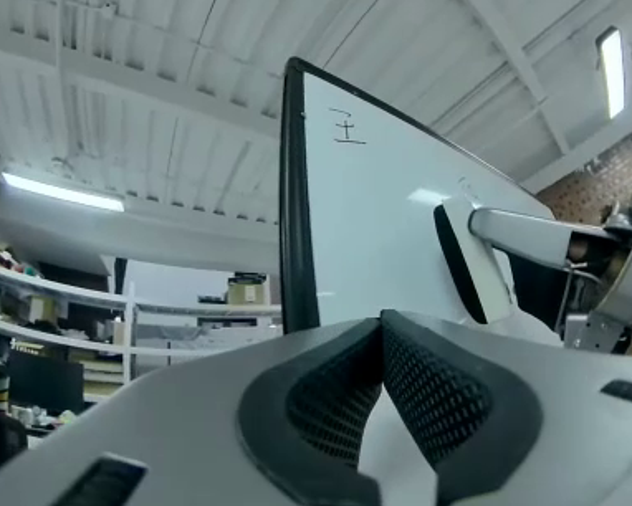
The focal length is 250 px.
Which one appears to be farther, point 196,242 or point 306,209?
point 196,242

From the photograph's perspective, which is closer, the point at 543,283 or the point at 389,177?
the point at 543,283

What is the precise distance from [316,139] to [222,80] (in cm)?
154.2

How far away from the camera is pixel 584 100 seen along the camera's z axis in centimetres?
119.4

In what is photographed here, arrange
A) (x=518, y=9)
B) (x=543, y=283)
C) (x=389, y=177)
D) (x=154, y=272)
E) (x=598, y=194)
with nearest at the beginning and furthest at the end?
(x=543, y=283) → (x=389, y=177) → (x=518, y=9) → (x=598, y=194) → (x=154, y=272)

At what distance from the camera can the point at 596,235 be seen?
0.10 m

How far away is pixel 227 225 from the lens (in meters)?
2.83

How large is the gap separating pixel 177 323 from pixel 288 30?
368.6 centimetres

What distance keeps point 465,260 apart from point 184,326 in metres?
4.00

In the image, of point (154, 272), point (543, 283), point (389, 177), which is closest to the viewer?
point (543, 283)

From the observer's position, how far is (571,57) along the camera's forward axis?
880 millimetres

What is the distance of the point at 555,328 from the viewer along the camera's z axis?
0.499ft

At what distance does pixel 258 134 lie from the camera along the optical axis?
1.57 m

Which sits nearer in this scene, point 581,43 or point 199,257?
point 581,43

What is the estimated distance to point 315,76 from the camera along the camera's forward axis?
10.34 inches

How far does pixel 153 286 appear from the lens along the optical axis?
3.79m

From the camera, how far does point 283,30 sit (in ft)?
3.34

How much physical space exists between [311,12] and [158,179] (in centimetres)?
190.5

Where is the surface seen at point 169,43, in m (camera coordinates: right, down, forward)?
(-0.892, -1.074, 1.040)

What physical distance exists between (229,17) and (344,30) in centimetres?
62.5

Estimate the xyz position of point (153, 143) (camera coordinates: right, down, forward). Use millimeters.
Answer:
(-1285, -760, 1708)

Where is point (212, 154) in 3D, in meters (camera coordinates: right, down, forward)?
(-0.843, -0.735, 1.871)

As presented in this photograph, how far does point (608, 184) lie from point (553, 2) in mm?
1974
